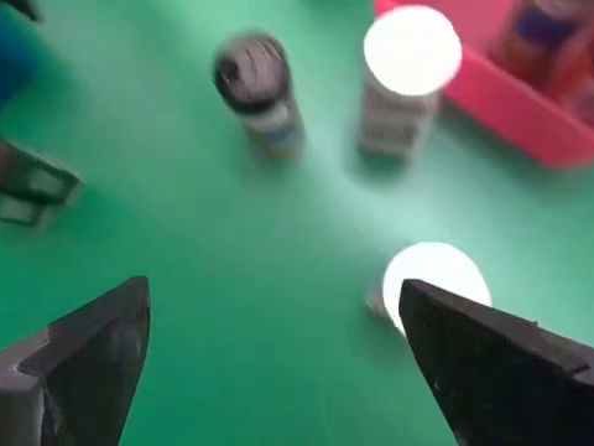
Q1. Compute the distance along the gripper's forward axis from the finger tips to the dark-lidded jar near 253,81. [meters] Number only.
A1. 0.146

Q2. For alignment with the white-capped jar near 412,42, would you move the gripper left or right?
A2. right

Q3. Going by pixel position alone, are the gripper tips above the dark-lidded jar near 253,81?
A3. no

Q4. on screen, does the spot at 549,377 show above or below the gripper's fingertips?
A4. below

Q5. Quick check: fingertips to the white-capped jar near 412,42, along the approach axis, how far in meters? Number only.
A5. 0.132

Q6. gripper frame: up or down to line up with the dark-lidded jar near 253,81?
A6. up

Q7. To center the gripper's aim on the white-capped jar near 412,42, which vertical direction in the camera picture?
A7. up

